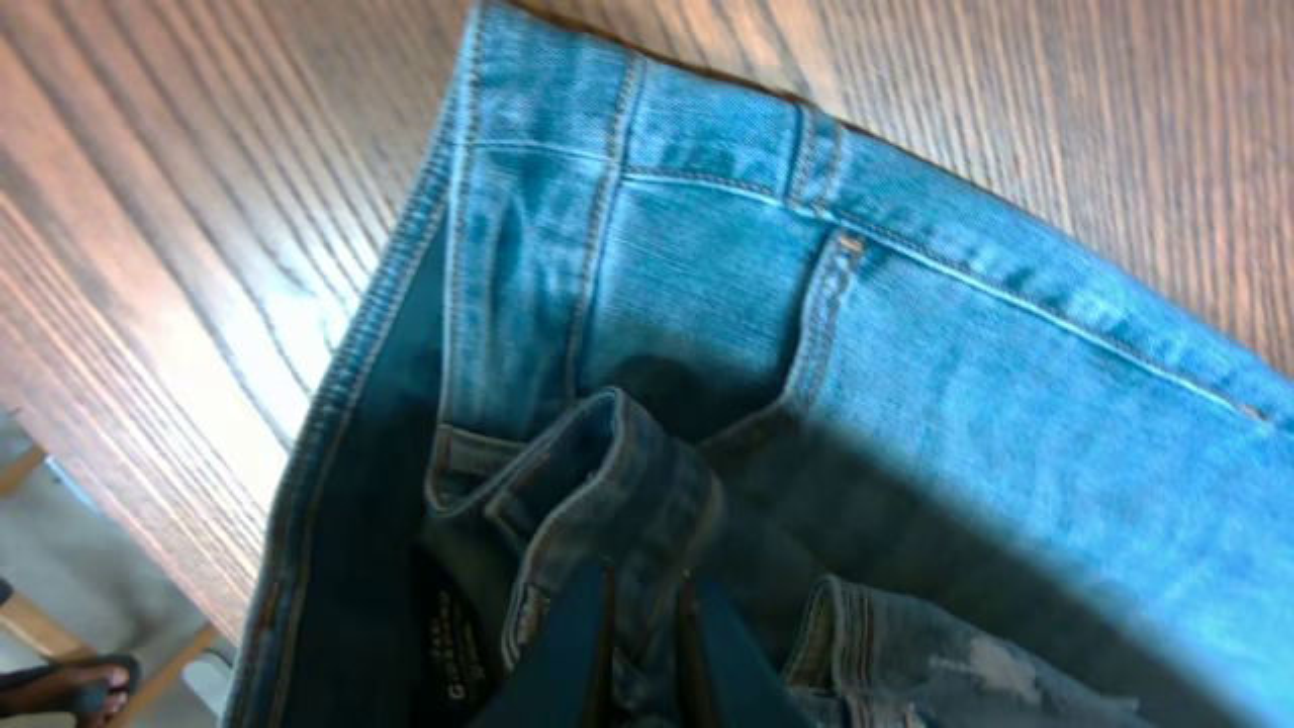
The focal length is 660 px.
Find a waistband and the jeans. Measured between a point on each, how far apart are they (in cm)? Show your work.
Waistband: pixel (563, 94), depth ≈ 16.6 cm
Jeans: pixel (730, 356), depth ≈ 19.2 cm
Offset across the image ≈ 8.0 cm
Depth offset = 19.2 - 16.6 = 2.6 cm
Distance = √(offset across the image² + depth offset²) = √(8.0² + 2.6²) = 8.4 cm
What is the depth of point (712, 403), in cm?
19.7
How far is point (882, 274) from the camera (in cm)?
18.3
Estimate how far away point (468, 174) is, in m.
0.17
